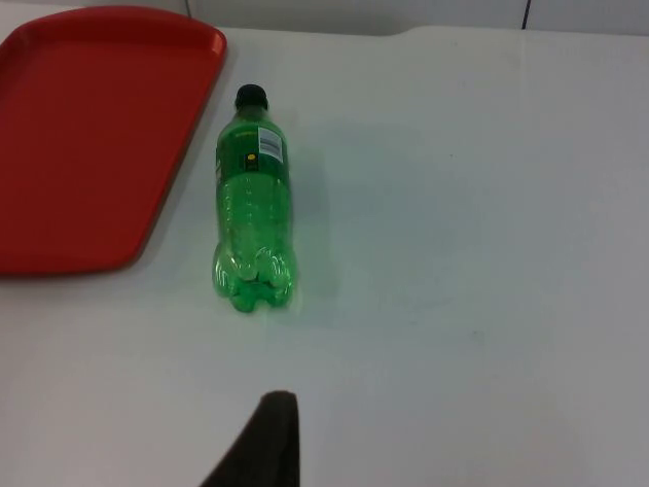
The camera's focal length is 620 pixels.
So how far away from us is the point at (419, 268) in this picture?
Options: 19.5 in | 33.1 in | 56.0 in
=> 19.5 in
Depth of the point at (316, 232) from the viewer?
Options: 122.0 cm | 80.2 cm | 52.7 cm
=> 52.7 cm
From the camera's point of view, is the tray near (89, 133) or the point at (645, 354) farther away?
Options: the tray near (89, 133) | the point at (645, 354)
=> the tray near (89, 133)
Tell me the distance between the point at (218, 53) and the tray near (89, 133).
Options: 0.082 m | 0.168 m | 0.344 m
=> 0.168 m
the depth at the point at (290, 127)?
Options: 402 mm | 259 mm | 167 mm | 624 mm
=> 624 mm
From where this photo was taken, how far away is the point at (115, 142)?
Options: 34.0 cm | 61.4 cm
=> 61.4 cm
